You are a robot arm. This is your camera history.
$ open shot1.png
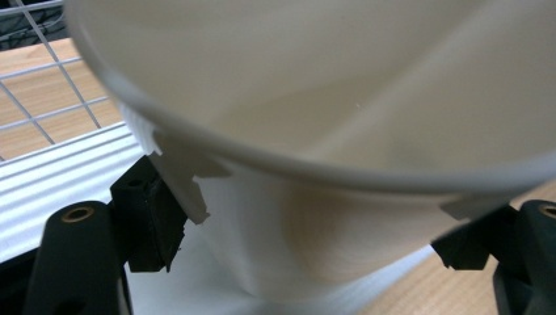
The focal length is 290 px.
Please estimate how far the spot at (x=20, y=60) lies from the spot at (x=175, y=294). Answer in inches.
9.0

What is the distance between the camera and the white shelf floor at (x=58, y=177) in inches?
6.1

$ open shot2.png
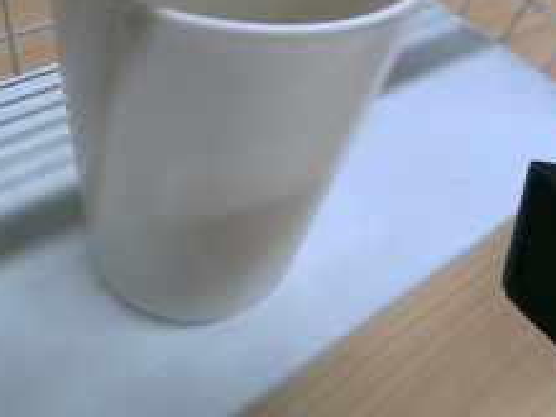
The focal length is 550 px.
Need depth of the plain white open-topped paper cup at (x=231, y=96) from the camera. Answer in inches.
3.6

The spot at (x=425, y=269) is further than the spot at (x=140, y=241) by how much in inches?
2.6

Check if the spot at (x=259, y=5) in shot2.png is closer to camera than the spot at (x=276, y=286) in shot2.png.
yes

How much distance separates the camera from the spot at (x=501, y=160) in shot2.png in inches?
9.4

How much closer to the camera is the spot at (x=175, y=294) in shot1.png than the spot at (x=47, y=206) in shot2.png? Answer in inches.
2.2

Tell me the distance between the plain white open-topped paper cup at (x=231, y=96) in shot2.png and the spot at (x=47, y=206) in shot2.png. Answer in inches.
4.5

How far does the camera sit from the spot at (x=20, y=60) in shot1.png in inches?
8.7

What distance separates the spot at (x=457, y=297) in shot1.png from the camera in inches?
5.4

